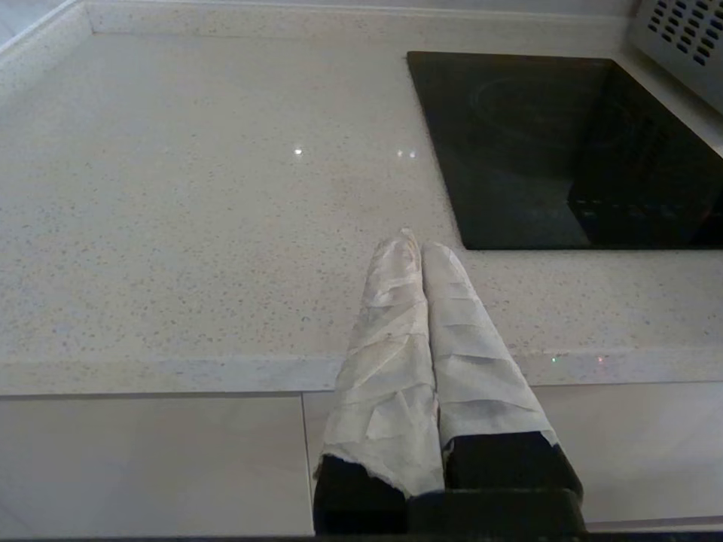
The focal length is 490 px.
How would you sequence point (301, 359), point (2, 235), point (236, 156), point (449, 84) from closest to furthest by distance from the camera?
point (301, 359)
point (2, 235)
point (236, 156)
point (449, 84)

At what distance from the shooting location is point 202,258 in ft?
1.252

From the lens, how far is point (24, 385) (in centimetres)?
32.1

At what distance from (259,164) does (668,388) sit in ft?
1.312

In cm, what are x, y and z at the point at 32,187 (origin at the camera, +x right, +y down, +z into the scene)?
(-29.6, -7.5, 44.2)

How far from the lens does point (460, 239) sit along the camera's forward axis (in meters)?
0.410

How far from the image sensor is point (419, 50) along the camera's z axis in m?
0.712

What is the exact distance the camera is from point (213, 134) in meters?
0.521

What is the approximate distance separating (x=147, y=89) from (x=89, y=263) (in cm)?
30.8

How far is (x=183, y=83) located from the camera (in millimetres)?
611

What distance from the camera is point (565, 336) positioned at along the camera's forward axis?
33.8 centimetres

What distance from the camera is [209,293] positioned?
1.172 feet

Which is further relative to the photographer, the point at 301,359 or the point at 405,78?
the point at 405,78

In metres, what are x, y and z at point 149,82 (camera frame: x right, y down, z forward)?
(-0.261, -0.232, 0.606)

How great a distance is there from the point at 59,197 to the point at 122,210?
0.063 m

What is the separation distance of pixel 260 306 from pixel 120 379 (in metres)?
0.102

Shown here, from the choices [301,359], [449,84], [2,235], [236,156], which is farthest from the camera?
[449,84]

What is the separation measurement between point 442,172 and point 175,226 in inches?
9.90

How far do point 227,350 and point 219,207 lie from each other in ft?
0.513

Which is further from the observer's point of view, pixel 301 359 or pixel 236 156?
pixel 236 156

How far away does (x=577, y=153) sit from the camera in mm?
516

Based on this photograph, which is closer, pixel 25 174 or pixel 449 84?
pixel 25 174

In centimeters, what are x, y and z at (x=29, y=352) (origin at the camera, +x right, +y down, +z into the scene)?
(-21.4, 5.3, 31.7)
